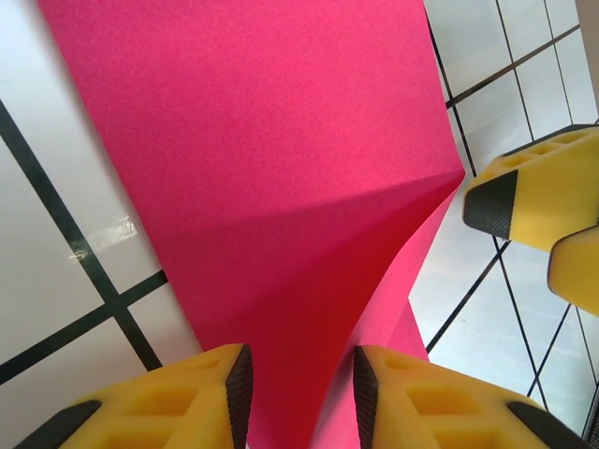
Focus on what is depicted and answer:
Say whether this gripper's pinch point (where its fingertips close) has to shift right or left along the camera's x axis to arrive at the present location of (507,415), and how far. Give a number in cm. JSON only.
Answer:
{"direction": "right", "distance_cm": 3.2}

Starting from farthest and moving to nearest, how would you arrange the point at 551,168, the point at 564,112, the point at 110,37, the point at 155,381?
1. the point at 564,112
2. the point at 551,168
3. the point at 110,37
4. the point at 155,381

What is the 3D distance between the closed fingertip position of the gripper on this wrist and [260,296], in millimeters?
31

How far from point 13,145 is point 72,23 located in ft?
0.114

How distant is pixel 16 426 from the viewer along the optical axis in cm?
8.4

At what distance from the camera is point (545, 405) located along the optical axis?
0.875 feet

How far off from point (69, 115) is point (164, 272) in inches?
1.88

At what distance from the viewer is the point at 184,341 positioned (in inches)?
4.28

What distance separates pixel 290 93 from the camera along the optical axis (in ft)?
0.432

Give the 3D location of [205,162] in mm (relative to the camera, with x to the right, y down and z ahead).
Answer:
(-28, -19, 111)

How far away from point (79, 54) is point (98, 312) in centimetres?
6.7

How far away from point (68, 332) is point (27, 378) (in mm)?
12

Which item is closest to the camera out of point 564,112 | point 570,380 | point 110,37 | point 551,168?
point 110,37

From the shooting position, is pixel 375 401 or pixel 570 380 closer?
pixel 375 401

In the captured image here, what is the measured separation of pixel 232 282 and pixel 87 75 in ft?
0.226

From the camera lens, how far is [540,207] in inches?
5.82

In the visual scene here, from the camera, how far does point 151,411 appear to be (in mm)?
70

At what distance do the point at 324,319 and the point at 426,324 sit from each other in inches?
3.48

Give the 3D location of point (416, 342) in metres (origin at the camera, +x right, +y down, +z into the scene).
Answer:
(0.057, 0.055, 0.176)

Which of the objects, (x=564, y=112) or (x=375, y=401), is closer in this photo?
(x=375, y=401)

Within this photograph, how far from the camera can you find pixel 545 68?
1.009 ft

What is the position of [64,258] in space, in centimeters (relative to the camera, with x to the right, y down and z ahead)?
(-5.8, 0.8, 9.1)

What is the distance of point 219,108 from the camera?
114 mm

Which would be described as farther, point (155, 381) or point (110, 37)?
point (110, 37)

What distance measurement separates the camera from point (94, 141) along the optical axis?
97 millimetres

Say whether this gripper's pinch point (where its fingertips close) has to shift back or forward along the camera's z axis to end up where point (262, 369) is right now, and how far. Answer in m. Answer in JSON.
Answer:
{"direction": "forward", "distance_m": 0.026}

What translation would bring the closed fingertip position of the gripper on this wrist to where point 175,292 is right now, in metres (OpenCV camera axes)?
(-0.037, -0.015, 0.013)
